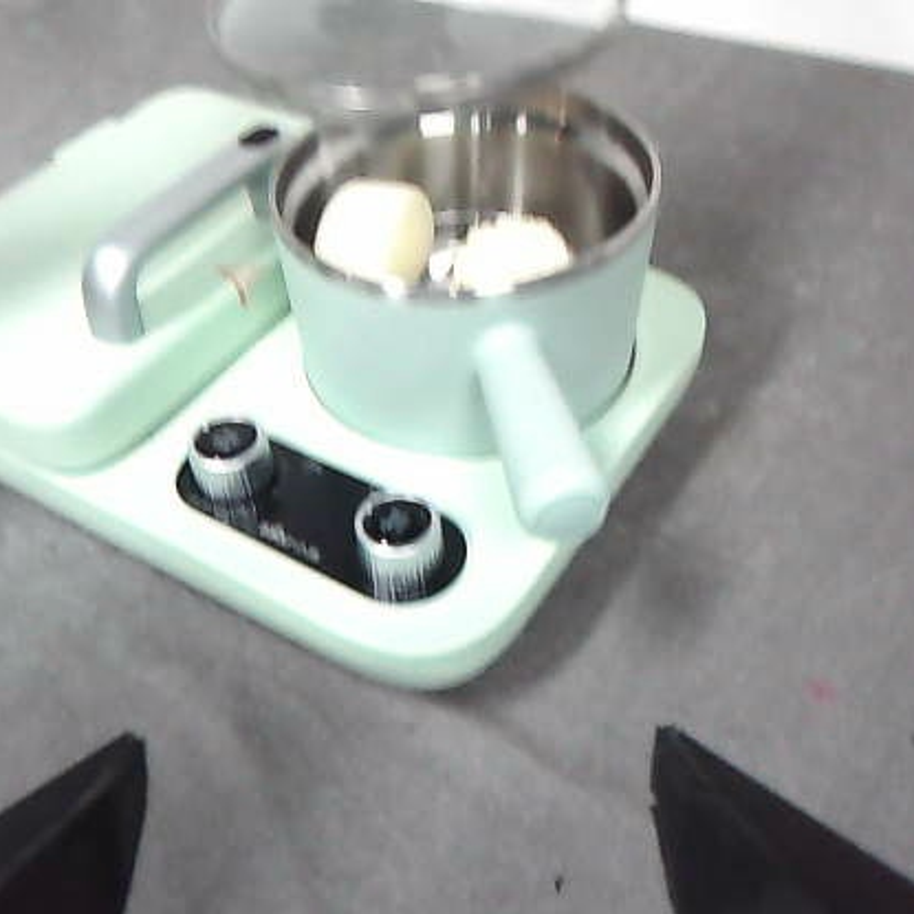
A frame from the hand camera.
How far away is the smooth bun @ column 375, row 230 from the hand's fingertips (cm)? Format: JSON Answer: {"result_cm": 33.2}
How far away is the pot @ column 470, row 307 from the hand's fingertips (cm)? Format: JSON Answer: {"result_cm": 25.8}
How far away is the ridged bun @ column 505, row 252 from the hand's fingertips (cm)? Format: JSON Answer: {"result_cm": 31.9}
